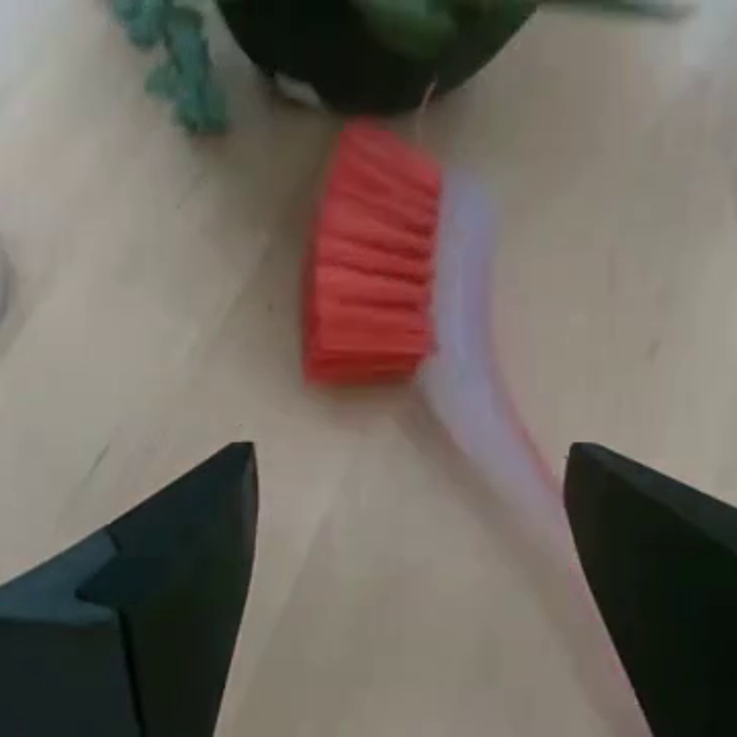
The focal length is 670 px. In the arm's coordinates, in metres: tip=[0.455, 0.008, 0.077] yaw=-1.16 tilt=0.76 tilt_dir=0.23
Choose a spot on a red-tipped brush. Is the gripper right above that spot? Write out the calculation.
Red-tipped brush: pixel (369, 330)
Where the gripper would land: (329, 541)
Error right in the picture ≈ 0.006 m
Error up in the picture ≈ 0.048 m
Picture right, in the arm's axes = (cos(yaw), sin(yaw)) = (cos(-1.16), sin(-1.16)) = (0.399, -0.917)
Picture up, in the arm's axes = (-sin(yaw), cos(yaw)) = (0.917, 0.399)
Move = error right × picture right + error up × picture up = 0.006 × (0.399, -0.917) + 0.048 × (0.917, 0.399) = (0.046, 0.014) m
Goal = tip + move = (0.455, 0.008) + (0.046, 0.014) = (0.501, 0.022) m
Distance to move = √(0.046² + 0.014²) = 0.048 m
Lined up (within 0.02 m)? 0.048 ≥ 0.02, so no
